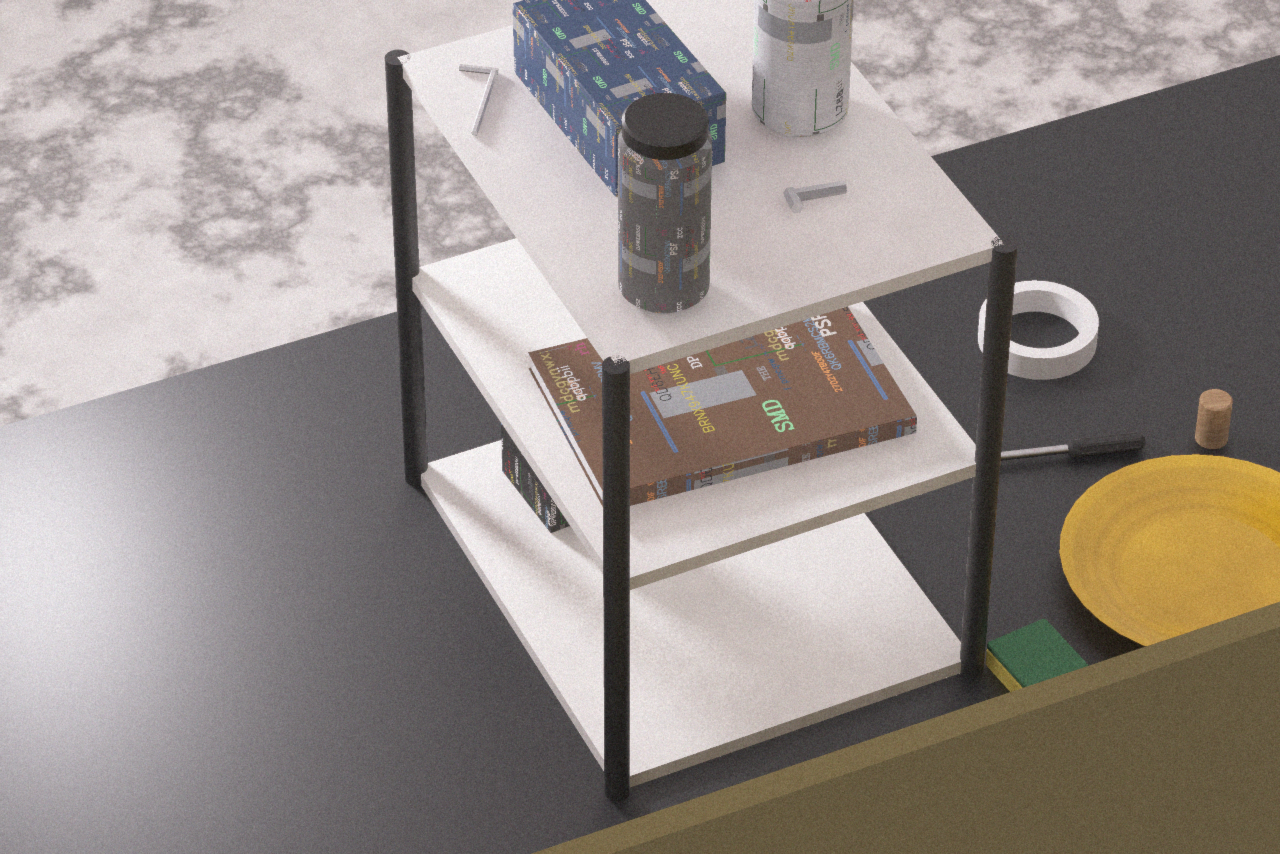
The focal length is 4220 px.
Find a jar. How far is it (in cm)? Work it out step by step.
Location: (664, 203)
Endpoints: (665, 93), (665, 313)
Size in pixels = 313 - 93 = 220 px
Actual size ≈ 15.9 cm
Depth = focal length * actual size / size in pixels = 4220 * 15.9 / 220 = 305.0 cm
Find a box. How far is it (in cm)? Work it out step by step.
Location: (606, 71)
Endpoints: (561, 129), (676, 35)
Size in pixels = sqrt((676 - 561)^2 + (129 - 35)^2) = 149 px
Actual size ≈ 10.8 cm
Depth = focal length * actual size / size in pixels = 4220 * 10.8 / 149 = 305.9 cm
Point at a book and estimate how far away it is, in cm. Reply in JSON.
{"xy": [731, 405], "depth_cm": 316.3}
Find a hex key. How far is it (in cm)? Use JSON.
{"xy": [812, 193], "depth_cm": 303.5}
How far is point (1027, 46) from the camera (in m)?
5.390
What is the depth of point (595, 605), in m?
3.327
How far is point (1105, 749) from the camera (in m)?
2.709
